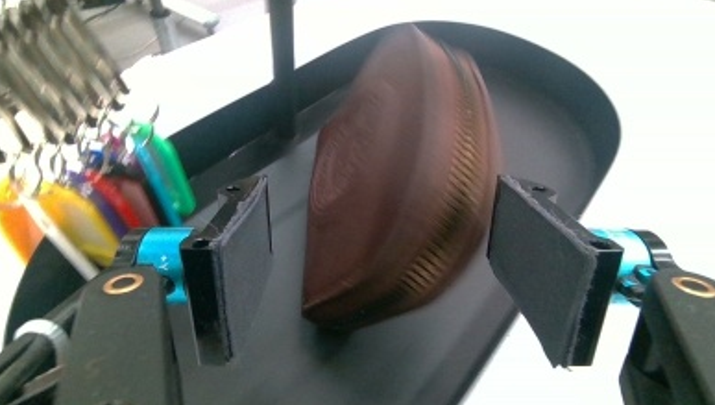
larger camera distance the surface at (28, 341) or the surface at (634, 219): the surface at (634, 219)
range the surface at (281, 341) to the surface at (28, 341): 0.10 m
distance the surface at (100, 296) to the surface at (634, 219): 0.23 m
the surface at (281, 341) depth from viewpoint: 0.15 m
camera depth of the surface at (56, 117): 0.11 m
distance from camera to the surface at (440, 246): 0.11 m
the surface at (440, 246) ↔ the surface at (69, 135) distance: 0.11 m
